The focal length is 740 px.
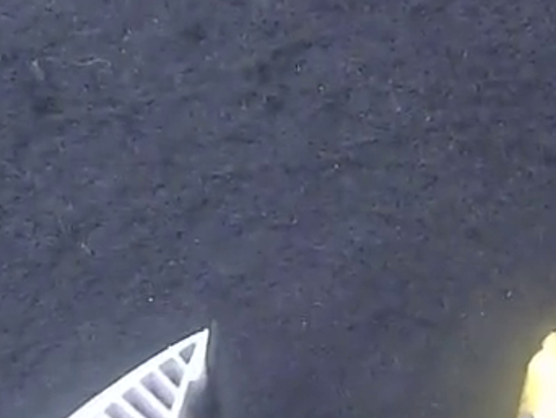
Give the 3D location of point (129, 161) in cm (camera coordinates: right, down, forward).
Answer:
(-3.8, -1.2, 19.0)

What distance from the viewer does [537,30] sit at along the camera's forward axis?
0.23m

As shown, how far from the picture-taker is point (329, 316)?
0.612 ft

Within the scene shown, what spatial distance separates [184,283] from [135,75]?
0.187 feet

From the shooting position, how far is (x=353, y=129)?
0.20 meters

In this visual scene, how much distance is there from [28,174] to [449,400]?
0.12 m

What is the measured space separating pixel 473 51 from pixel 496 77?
0.01 meters

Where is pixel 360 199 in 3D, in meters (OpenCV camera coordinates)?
(0.022, -0.003, 0.198)

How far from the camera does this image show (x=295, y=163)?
0.20 meters

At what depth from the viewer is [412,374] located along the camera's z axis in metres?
0.18

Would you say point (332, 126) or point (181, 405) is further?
point (332, 126)

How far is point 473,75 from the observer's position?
0.716ft

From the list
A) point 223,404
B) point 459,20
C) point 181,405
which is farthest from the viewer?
point 459,20

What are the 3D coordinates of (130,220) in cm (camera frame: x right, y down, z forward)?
(-3.7, 0.3, 18.5)

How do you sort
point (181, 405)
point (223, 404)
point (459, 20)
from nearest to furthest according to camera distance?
point (181, 405), point (223, 404), point (459, 20)

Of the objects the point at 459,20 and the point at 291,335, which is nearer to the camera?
the point at 291,335

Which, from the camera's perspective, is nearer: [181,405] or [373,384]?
[181,405]

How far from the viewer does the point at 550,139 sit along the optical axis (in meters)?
0.22

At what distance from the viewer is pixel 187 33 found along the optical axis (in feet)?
0.67

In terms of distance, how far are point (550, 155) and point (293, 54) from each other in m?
0.08

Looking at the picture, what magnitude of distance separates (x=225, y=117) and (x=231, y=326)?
5.6 centimetres

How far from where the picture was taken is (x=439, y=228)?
20.0cm

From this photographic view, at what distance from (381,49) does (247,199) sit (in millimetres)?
62
